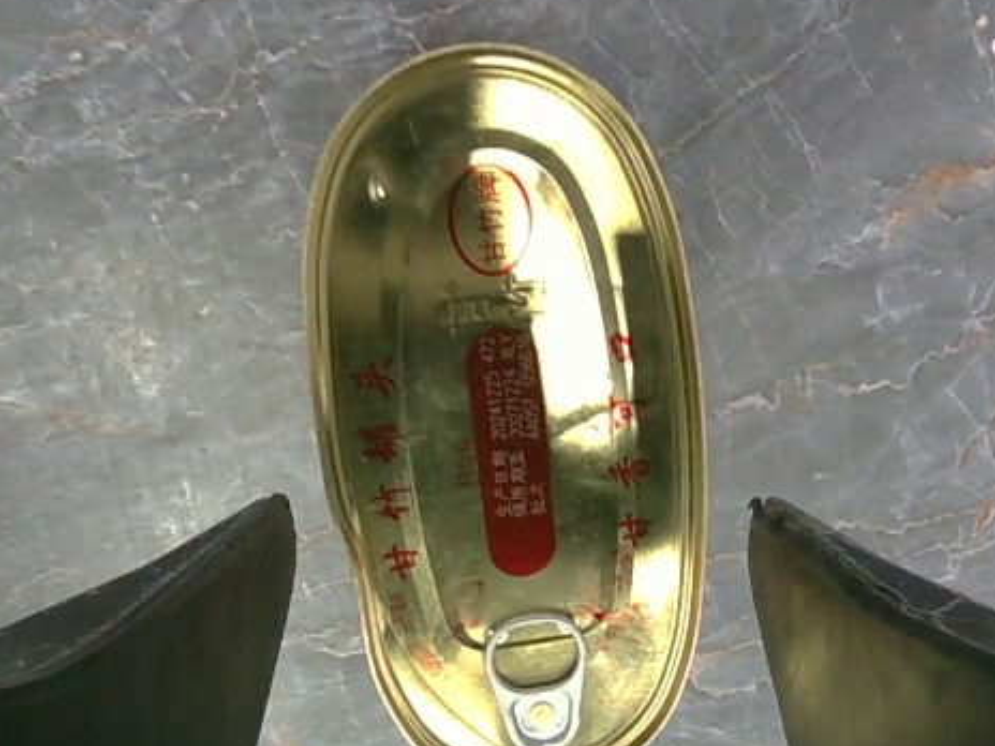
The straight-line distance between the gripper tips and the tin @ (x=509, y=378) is 1.1 in.
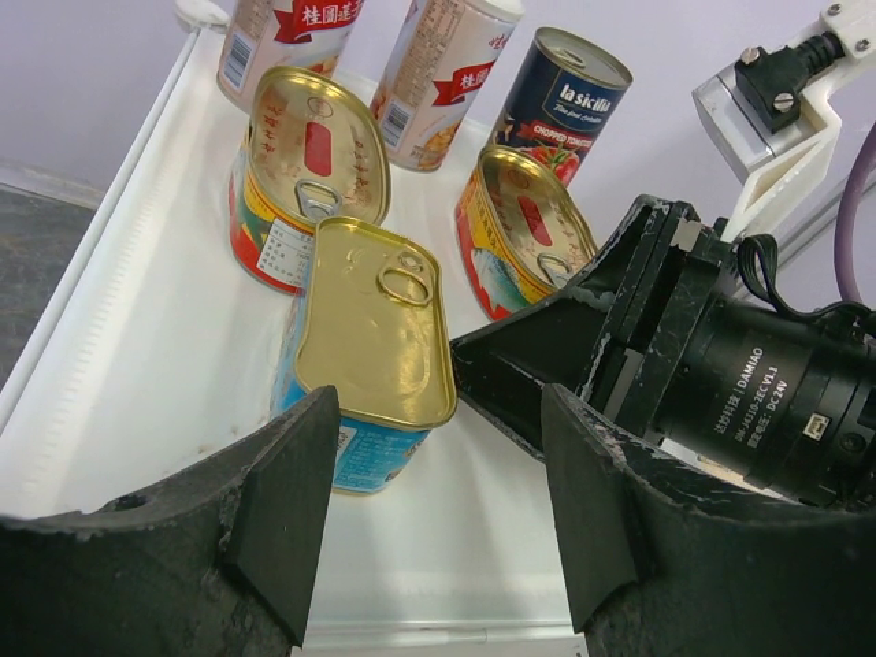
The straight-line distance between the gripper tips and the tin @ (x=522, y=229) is 7.3 in.
